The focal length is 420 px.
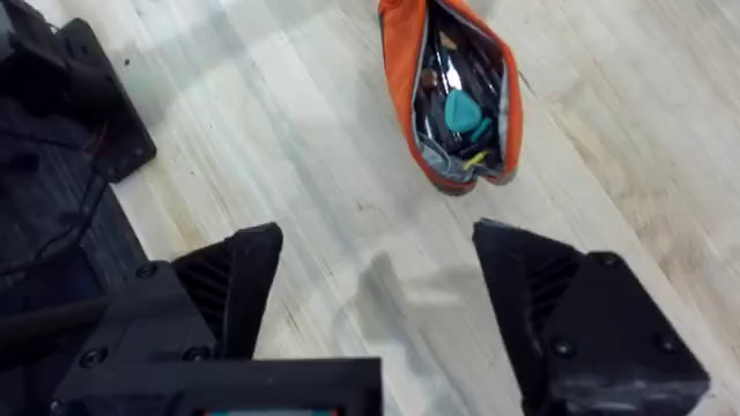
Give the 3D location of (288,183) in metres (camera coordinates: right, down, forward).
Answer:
(-0.094, -0.020, 0.460)

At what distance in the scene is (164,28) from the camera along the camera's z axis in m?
0.499

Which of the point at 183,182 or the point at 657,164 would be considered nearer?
the point at 657,164

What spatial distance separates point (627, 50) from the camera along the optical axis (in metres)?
0.412

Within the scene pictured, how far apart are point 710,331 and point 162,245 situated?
558 millimetres

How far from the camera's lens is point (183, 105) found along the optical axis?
0.488 meters

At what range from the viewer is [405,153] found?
44.2 centimetres

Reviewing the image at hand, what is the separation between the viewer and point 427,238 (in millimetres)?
432

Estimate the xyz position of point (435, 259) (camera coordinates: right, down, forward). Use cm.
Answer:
(6.1, 5.8, 42.9)

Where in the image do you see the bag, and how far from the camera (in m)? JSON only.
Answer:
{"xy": [453, 93], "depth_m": 0.397}

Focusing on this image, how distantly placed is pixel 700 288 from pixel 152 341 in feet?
1.486

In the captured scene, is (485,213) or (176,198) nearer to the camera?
(485,213)

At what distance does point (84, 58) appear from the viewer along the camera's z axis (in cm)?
50.0

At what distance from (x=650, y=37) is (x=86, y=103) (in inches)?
22.75

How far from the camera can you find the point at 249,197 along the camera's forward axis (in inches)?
18.37

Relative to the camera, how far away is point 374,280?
0.438m

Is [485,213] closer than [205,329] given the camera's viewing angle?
No

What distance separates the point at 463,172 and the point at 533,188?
85mm
